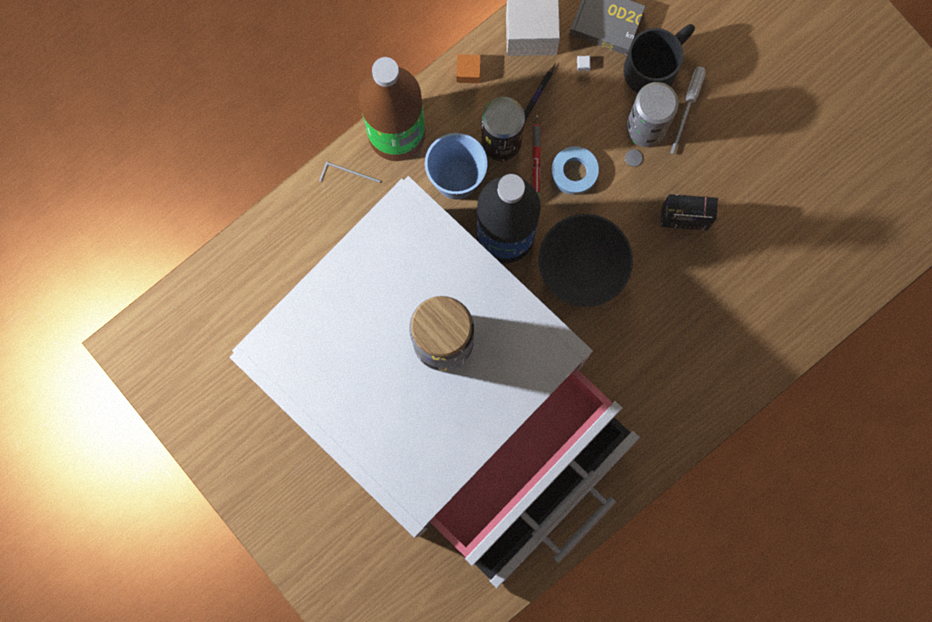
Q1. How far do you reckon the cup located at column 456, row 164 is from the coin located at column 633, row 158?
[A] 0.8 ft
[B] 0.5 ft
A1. [A]

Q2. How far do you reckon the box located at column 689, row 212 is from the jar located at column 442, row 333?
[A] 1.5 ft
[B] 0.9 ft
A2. [A]

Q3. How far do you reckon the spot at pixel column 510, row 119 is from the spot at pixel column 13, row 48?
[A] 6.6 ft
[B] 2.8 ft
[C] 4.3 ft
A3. [C]

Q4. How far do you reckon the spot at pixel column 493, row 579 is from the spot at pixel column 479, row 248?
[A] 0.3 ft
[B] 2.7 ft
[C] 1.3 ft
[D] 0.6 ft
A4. [C]

